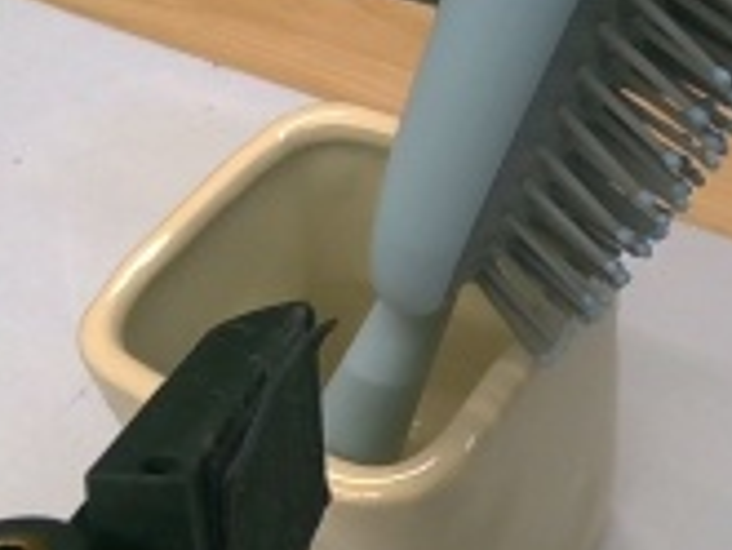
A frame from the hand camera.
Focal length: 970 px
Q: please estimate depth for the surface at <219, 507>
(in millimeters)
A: 75 mm or so.
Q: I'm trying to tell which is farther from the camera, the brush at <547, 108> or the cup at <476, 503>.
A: Probably the cup.
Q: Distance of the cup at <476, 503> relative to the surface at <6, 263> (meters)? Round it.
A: My estimate is 0.25 m.
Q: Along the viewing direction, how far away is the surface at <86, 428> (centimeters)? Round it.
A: 30 cm or so.
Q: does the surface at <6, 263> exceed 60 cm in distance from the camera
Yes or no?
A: no
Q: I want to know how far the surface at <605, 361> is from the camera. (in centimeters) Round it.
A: 18 cm.
